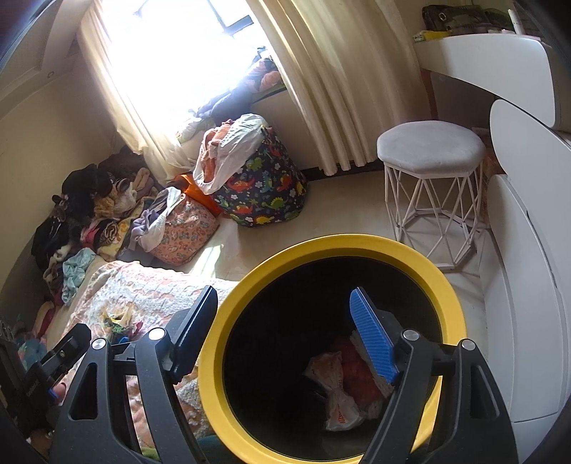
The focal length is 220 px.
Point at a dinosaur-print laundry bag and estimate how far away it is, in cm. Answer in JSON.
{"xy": [266, 190], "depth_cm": 112.3}
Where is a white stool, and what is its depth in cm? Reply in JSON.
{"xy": [427, 150], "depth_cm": 45.6}
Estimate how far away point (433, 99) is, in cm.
75.2
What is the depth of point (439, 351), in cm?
6.3
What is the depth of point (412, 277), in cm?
20.0
